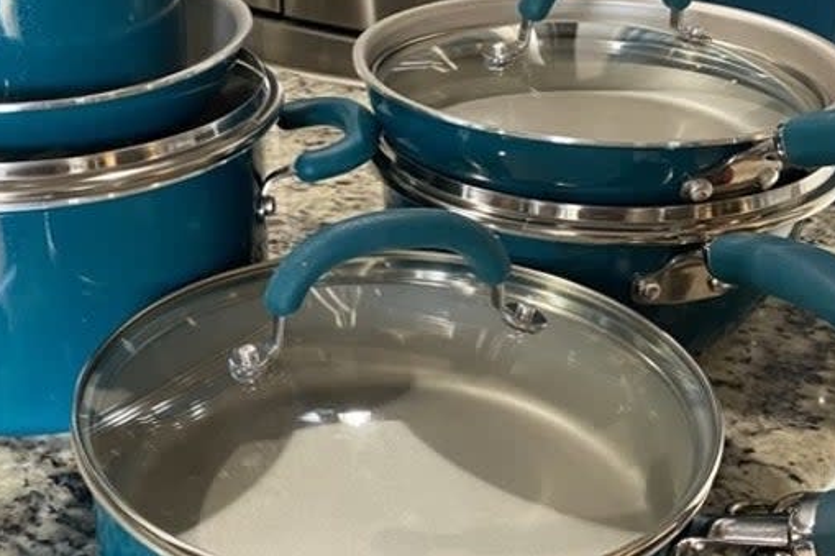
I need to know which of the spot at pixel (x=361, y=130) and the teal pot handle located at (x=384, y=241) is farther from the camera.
The spot at pixel (x=361, y=130).
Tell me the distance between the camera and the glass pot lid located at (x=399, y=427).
0.779 metres.
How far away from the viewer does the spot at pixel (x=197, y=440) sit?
0.774 metres.
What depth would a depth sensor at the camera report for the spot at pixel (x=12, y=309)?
0.822 metres.
